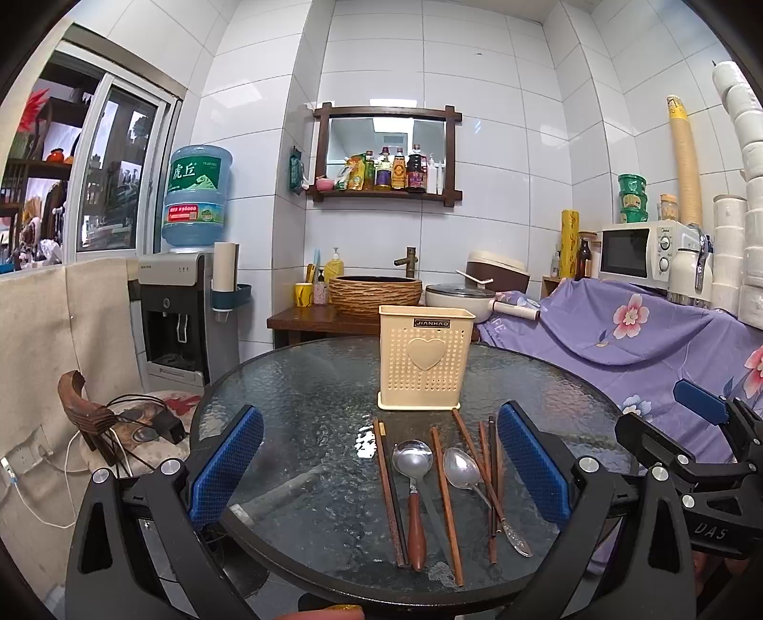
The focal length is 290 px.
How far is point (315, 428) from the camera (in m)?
0.38
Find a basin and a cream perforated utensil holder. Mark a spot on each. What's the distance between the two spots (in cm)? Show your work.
Basin: at (375, 292), depth ~ 104.6 cm
Cream perforated utensil holder: at (423, 358), depth ~ 42.8 cm
Gap in the image plane ~ 17.8 cm
Depth gap = 104.6 - 42.8 = 61.8 cm
Total distance = sqrt(gap in the image plane**2 + depth gap**2) = sqrt(17.8**2 + 61.8**2) = 64.3 cm
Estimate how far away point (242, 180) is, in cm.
100.4
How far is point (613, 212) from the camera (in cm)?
97.9
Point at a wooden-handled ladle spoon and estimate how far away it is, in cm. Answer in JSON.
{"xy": [412, 482], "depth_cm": 28.2}
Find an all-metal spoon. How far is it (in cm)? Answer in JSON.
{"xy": [465, 471], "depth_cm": 27.6}
